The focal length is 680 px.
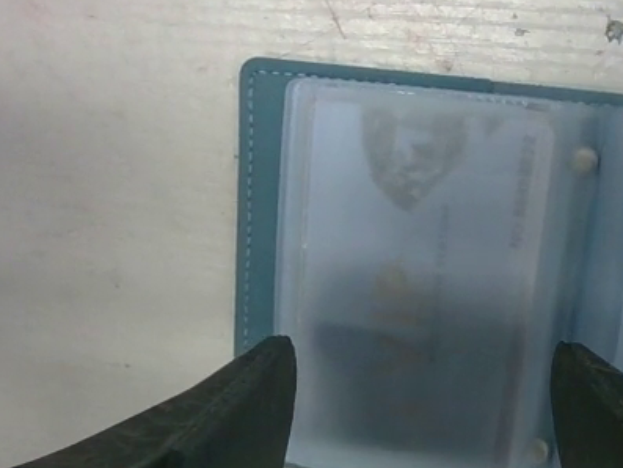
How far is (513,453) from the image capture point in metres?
0.156

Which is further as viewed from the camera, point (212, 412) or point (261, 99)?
point (261, 99)

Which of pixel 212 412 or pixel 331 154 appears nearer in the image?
pixel 212 412

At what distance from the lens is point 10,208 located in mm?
195

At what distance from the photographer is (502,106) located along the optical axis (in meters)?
0.143

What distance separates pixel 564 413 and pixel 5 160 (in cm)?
15.3

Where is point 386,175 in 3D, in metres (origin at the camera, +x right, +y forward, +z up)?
(0.017, 0.153, 0.013)

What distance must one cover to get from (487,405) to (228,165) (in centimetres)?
8.6

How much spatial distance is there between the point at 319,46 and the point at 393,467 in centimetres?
10.3

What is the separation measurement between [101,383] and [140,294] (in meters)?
0.030

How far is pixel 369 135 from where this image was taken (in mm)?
153

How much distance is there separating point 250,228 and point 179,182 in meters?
0.023

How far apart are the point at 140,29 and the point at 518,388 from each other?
12.4 centimetres

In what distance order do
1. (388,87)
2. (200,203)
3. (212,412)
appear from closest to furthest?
1. (212,412)
2. (388,87)
3. (200,203)

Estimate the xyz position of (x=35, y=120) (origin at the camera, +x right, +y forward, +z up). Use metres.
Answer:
(-0.068, 0.188, 0.028)

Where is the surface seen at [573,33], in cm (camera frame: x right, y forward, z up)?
(5.7, 14.4, 4.4)

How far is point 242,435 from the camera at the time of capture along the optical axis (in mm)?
108

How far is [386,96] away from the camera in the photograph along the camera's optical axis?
15.0 cm

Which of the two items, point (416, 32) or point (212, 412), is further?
point (416, 32)

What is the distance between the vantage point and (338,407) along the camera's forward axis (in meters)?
0.168

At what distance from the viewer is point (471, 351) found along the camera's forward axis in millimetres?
154

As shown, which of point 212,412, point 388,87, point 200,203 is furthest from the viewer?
point 200,203

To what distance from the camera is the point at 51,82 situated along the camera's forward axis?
0.185 m
